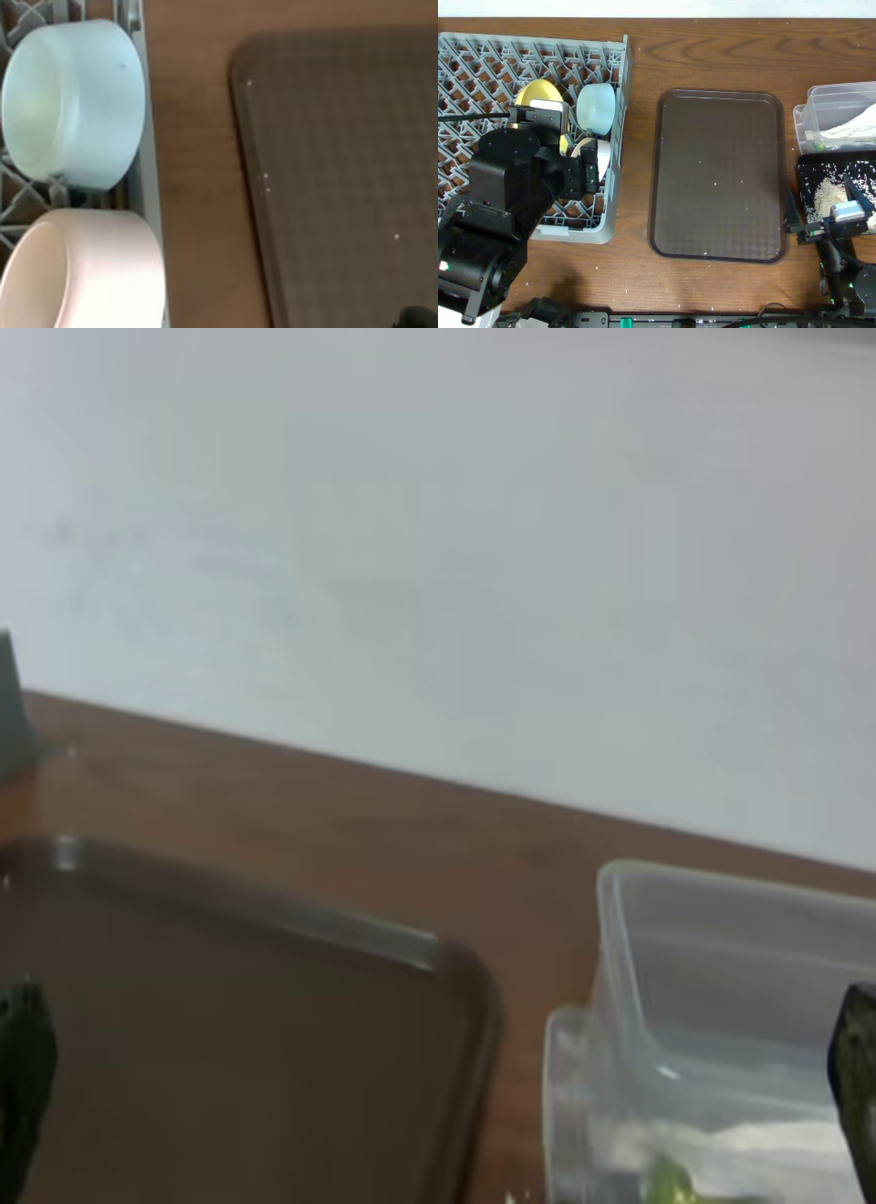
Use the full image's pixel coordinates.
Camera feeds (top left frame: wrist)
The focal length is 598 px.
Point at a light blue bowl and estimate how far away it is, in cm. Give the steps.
Position in the image: (74, 107)
Edge pixels: (73, 22), (73, 185)
Apparent size = 185 − 22 = 163 px
True size ≈ 10.2 cm
Depth = focal length × true size / apparent size = 598 × 10.2 / 163 = 37.4 cm
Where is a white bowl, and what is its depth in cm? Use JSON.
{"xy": [83, 306], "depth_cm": 29.3}
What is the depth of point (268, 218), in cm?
44.8
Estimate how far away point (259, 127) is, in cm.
48.5
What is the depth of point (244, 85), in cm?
50.2
